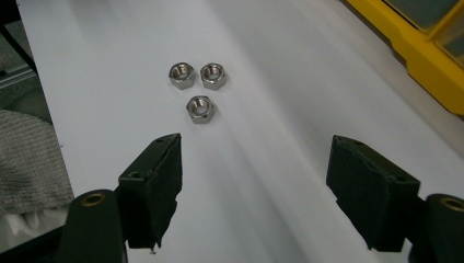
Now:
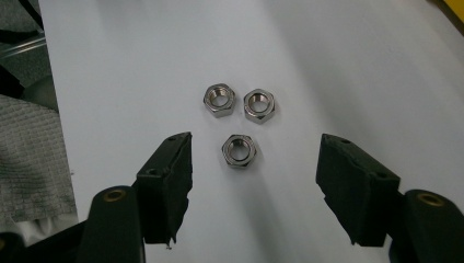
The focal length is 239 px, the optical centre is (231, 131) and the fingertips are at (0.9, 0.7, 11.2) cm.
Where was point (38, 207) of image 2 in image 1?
[27, 201]
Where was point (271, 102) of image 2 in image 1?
[222, 70]
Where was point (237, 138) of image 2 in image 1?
[197, 97]
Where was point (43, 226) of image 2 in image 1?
[30, 221]
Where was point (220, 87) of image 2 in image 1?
[181, 65]
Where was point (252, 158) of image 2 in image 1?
[211, 111]
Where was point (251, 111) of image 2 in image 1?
[206, 78]
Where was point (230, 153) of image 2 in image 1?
[193, 109]
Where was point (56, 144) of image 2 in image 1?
[40, 147]
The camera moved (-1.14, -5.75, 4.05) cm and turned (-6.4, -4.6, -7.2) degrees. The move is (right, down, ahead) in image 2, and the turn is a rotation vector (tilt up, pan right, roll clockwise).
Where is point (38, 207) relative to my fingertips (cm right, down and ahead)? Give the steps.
Same point in image 1: (27, 201)
Lens distortion: small
With the camera's turn undone = (27, 201) rotated by (6.4, 4.6, 7.2) degrees = (57, 147)
Shift in y = 147 − 207 = -60 px
Pixels from centre = 147 − 131 = 16 px
Depth = (focal length × move down − pixels from centre × move ahead) ÷ shift = (239 × (-5.75) − 16 × 4.05) ÷ (-60) = (-1374.25 − 64.8) ÷ (-60) = -1439.05 ÷ (-60) = 24.0 cm
Right of the camera ≈ -19.6 cm
Down from the camera ≈ 7.8 cm
From the fingertips = (right, down, depth) − fingertips = (-19.6, 7.8, 24.0) − (0.9, 0.7, 11.2) = (-20.5, 7.1, 12.8) cm
Between the fingers? no
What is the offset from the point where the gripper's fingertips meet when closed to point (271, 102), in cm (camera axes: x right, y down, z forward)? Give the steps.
Same point in image 1: (222, 70)
Lens distortion: small
With the camera's turn undone = (222, 70) rotated by (6.4, 4.6, 7.2) degrees = (251, 41)
Shift in y = 41 − 102 = -61 px
Pixels from centre = 41 − 131 = -90 px
Depth = (focal length × move down − pixels from centre × move ahead) ÷ shift = (239 × (-5.75) − (-90) × 4.05) ÷ (-61) = (-1374.25 − (-364.5)) ÷ (-61) = -1009.75 ÷ (-61) = 16.6 cm
Right of the camera = (x − centre x) × depth ÷ focal length = (271 − 231) × 16.6 ÷ 239 = 2.8 cm
Down from the camera = (y − centre y) × depth ÷ focal length = (102 − 131) × 16.6 ÷ 239 = -2.0 cm
From the fingertips = (right, down, depth) − fingertips = (2.8, -2.0, 16.6) − (0.9, 0.7, 11.2) = (1.9, -2.7, 5.4) cm
Between the fingers? no
